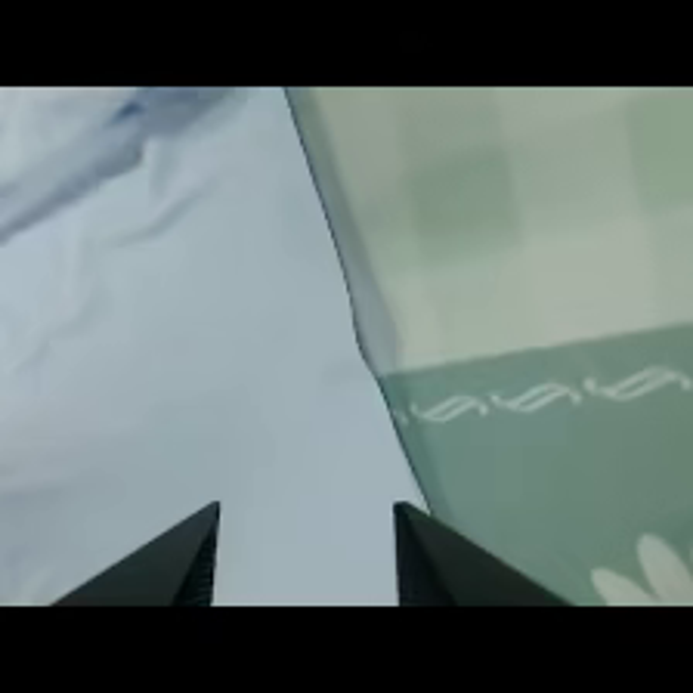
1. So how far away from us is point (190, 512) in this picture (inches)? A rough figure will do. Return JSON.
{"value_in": 15}
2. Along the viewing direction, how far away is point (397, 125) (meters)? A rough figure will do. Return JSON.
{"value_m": 0.28}
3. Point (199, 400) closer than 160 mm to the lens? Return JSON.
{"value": false}
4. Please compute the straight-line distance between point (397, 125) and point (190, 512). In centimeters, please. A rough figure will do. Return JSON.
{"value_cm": 23}
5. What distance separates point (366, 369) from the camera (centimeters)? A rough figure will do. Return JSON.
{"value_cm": 31}
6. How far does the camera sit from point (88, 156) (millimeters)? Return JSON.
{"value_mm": 384}
